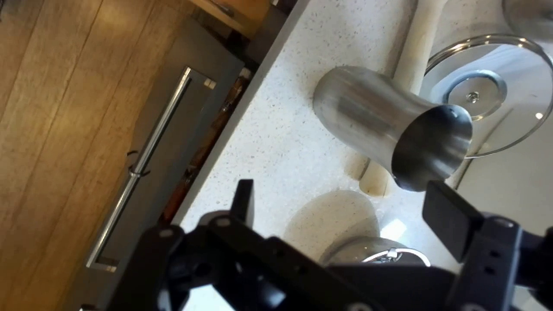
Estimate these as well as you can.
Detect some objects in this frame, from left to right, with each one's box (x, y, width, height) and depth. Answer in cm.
- gray drawer: [63, 20, 181, 291], 41.0 cm
- stainless steel cup: [313, 67, 159, 124], 27.9 cm
- metal bowl: [321, 237, 109, 30], 46.6 cm
- wooden rolling pin: [359, 0, 89, 197], 44.1 cm
- glass pot lid: [420, 35, 133, 124], 41.0 cm

